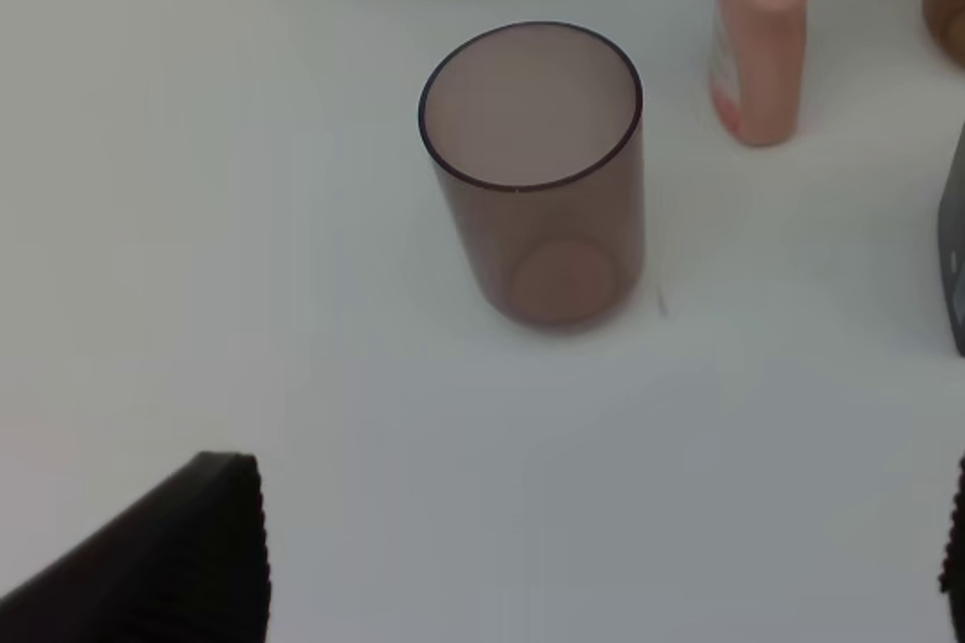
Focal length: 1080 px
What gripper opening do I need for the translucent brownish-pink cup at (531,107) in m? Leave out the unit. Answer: 0.067
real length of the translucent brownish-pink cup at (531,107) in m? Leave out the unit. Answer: 0.110
